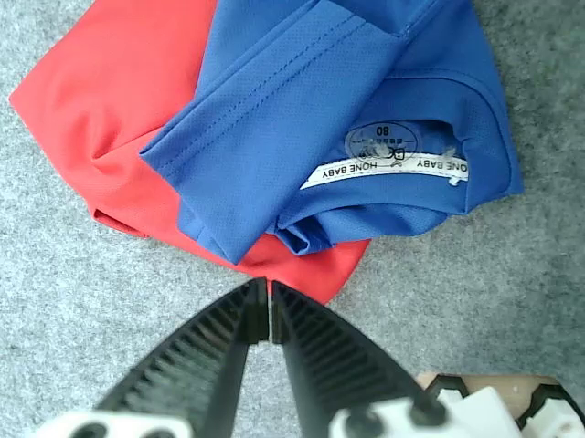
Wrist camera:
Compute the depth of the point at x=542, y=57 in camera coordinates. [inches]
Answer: around 7.8 in
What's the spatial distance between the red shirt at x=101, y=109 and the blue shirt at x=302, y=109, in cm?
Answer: around 10.3 cm
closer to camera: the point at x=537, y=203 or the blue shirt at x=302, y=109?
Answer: the blue shirt at x=302, y=109
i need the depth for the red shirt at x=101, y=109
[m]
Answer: around 0.208 m
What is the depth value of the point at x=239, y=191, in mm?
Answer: around 190 mm
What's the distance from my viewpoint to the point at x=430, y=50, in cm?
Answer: around 19.2 cm
